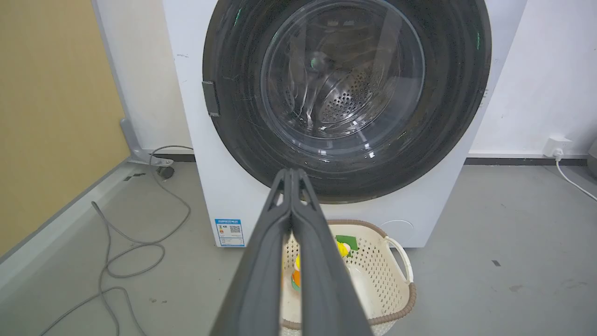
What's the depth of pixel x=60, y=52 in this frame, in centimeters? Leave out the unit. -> 70.1
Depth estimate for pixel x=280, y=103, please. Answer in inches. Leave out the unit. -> 19.2
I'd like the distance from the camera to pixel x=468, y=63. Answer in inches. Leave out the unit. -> 14.6
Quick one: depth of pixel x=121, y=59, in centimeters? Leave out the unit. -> 91.0
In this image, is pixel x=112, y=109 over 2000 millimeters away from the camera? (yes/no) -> No
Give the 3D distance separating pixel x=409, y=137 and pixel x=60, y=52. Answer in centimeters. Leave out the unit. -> 107.2
